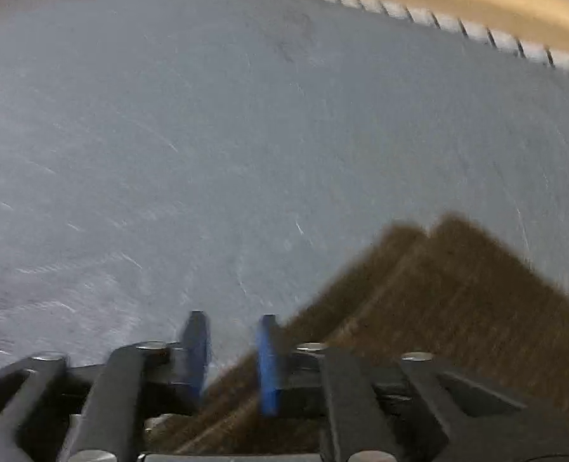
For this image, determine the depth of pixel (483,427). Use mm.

66

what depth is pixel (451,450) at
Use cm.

6.1

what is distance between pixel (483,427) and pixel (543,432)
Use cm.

1.1

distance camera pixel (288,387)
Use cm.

9.1

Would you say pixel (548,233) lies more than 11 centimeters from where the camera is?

yes

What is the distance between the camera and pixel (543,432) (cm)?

6.3

